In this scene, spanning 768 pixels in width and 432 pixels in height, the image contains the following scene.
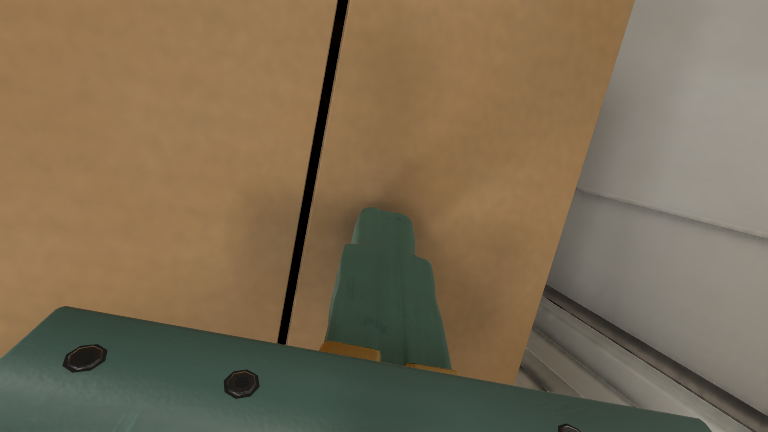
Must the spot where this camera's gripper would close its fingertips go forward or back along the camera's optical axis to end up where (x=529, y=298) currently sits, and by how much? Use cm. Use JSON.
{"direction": "forward", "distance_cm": 4.5}

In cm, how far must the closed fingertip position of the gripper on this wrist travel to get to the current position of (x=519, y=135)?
7.5

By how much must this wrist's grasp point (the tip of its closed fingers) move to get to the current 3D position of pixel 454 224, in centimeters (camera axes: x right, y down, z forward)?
(3.2, -0.3, 2.0)

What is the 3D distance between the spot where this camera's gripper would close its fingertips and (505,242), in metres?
0.07

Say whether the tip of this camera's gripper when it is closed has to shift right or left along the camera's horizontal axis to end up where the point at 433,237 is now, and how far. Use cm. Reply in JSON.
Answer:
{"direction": "right", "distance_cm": 2.3}

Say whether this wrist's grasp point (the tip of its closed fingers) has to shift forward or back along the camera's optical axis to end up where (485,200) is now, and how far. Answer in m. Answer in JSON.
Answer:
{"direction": "forward", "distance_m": 0.022}

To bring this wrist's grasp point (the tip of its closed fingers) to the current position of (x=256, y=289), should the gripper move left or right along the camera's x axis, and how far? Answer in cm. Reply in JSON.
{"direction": "left", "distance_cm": 4.8}

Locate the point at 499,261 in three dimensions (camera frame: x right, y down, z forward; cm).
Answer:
(5.4, 2.1, 18.6)

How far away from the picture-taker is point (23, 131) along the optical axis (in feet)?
0.38

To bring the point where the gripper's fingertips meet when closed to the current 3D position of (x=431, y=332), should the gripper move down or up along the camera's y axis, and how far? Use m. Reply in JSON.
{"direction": "down", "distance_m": 0.021}

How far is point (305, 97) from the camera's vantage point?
13.9 centimetres

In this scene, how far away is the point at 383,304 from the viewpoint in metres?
0.10

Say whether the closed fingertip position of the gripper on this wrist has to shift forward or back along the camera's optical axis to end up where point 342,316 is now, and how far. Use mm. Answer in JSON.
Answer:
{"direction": "back", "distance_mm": 62}

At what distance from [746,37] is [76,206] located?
34.3cm

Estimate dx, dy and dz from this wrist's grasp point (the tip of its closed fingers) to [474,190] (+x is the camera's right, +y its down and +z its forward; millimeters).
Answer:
(40, -18, 19)

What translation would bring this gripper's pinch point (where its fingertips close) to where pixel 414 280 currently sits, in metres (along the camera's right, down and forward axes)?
(0.010, 0.011, -0.042)

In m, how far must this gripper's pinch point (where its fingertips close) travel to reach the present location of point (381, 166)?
0.03

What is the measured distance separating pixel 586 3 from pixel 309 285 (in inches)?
6.44

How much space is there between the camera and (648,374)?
0.25 metres

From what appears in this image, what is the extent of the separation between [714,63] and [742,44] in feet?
0.05
